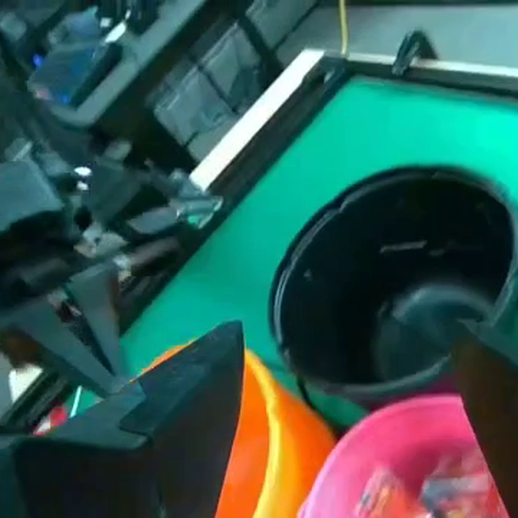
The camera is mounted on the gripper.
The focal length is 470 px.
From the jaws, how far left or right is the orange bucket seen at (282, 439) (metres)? left by 0.03
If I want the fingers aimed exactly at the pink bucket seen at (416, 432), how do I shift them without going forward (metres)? right by 0.05 and down by 0.14
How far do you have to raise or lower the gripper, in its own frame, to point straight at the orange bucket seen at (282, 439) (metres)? down by 0.14
